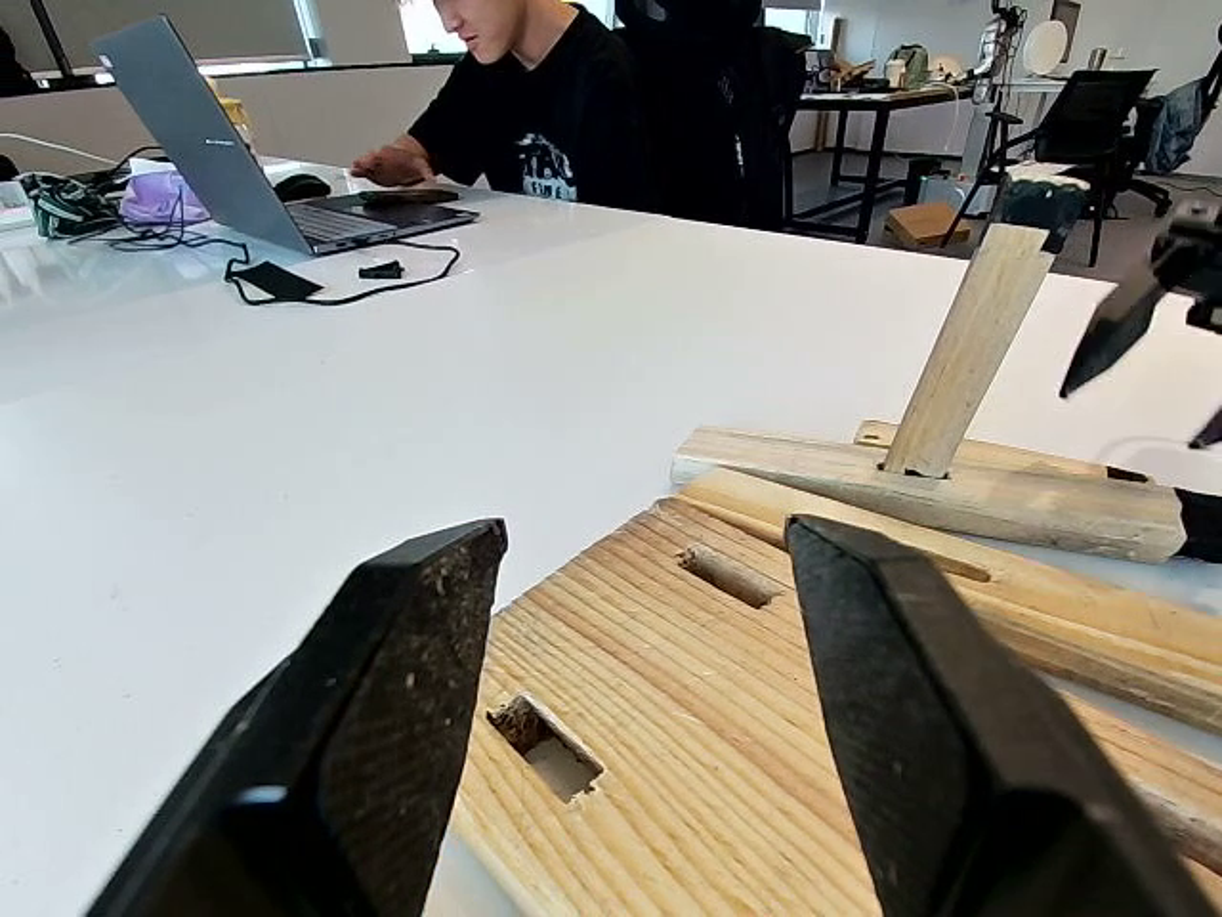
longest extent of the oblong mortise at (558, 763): 3.7 centimetres
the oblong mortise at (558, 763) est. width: 1.3 centimetres
